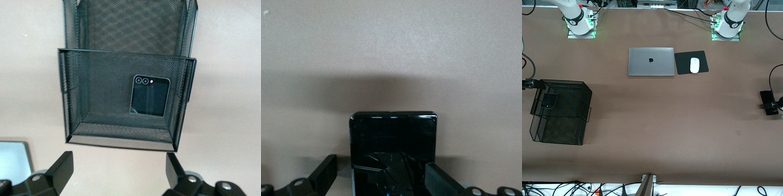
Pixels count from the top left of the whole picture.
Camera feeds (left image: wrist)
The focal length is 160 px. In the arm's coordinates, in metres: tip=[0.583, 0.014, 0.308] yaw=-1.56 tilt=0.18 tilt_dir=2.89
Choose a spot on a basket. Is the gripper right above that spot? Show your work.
Basket: at (122, 140)
Going straight down, the gripper lands at: (129, 103)
Error right in the image ≈ -0.018 m
Error up in the image ≈ -0.091 m
Image right, in the arm's axes = (cos(yaw), sin(yaw)) = (cos(-1.56), sin(-1.56)) = (0.011, -1.000)
Image up, in the arm's axes = (-sin(yaw), cos(yaw)) = (1.000, 0.011)
Move = error right * image right + error up * image up = -0.018 * (0.011, -1.000) + (-0.091) * (1.000, 0.011) = (-0.091, 0.017) m
Goal = tip + move = (0.583, 0.014) + (-0.091, 0.017) = (0.492, 0.031) m
Length of the move = sqrt((-0.091)^2 + 0.017^2) = 0.093 m
Lined up (within 0.02 m)? 0.093 >= 0.02, so no
